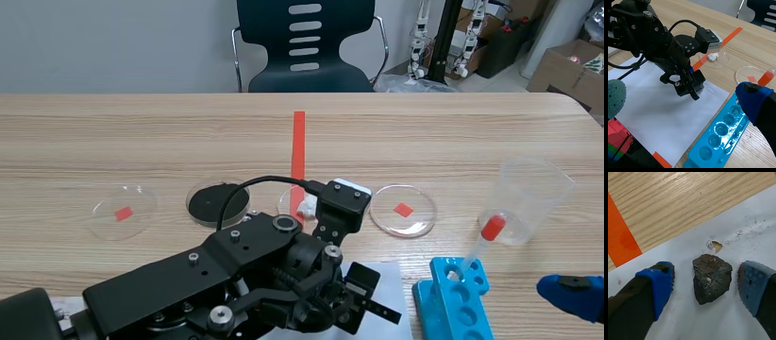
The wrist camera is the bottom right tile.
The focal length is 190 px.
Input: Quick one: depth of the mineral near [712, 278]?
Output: Roughly 0.106 m from the viewpoint.
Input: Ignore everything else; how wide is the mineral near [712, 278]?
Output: I'd estimate 0.022 m.
